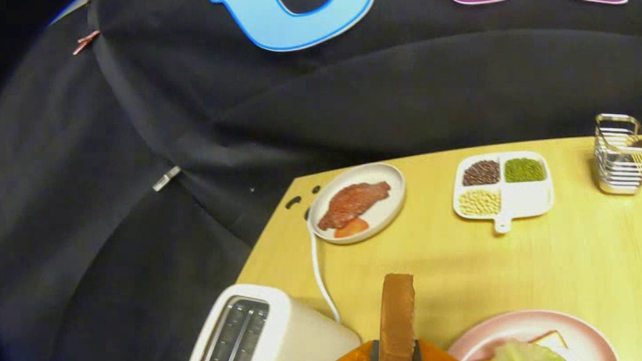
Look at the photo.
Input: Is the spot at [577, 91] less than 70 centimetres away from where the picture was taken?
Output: yes
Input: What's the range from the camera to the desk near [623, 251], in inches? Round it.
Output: Maybe 8 inches.
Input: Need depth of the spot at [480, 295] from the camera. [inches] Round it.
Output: Estimated at 12 inches.
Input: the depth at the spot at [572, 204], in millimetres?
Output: That's 327 millimetres.
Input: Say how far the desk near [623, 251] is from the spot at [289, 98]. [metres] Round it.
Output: Just about 0.76 metres.
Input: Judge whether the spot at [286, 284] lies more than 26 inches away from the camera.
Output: no
